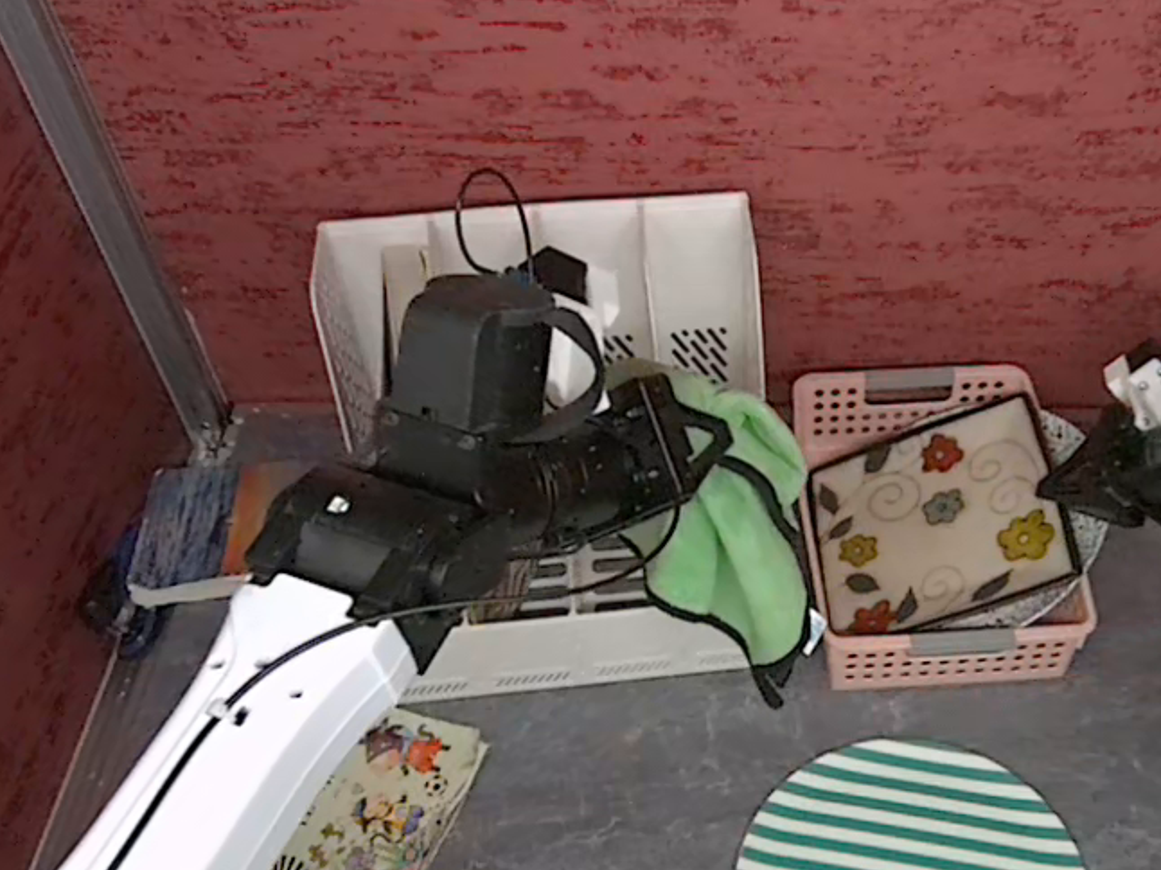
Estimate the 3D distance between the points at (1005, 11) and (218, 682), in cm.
74.5
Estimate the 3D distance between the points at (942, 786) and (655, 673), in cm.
24.4
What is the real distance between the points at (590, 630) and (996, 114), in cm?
50.9
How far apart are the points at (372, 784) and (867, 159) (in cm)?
62.5
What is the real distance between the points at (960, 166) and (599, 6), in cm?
31.1
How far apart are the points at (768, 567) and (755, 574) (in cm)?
1.4
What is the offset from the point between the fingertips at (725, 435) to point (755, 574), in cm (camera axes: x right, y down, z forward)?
1.7, 8.0, 2.5
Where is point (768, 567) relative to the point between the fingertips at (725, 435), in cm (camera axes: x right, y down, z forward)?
2.4, 7.6, 3.6
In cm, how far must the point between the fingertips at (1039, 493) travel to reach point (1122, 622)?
13.3
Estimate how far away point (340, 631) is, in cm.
49.0
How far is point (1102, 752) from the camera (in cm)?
101.2
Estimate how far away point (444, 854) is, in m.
0.951
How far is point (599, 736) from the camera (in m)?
1.015
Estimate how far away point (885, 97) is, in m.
1.007
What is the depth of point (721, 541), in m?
0.765
